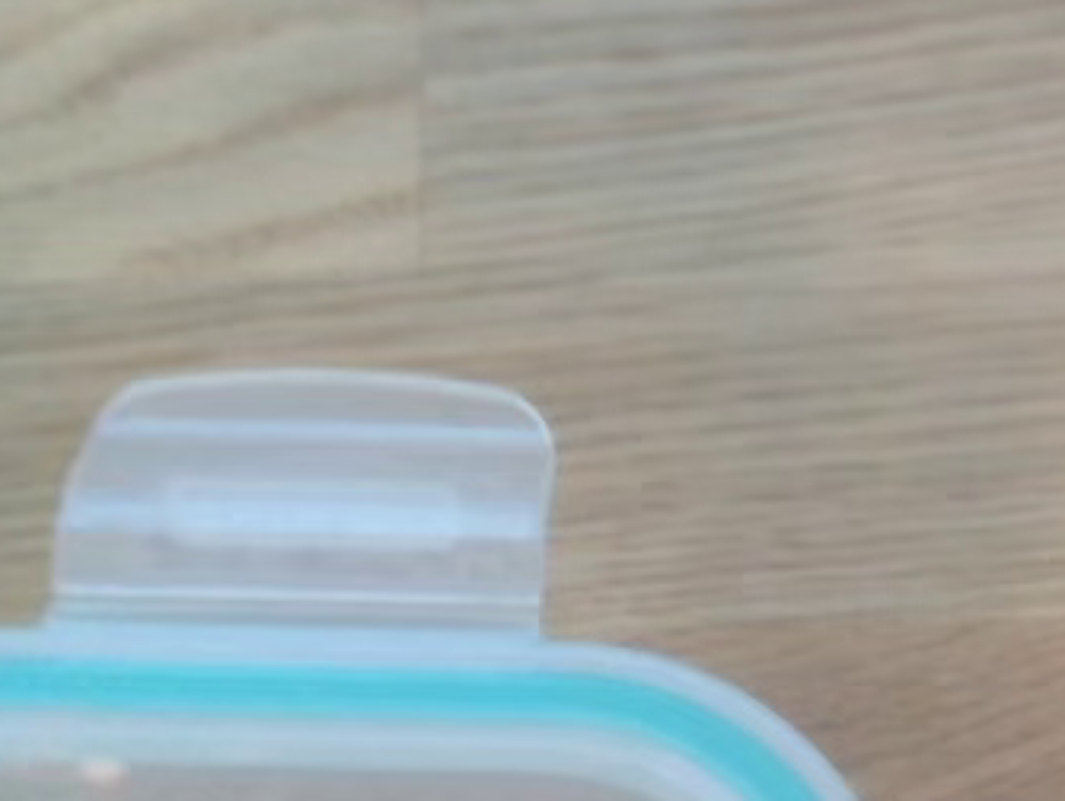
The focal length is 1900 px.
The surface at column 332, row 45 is zero centimetres above the table.
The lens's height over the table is twenty-five centimetres.
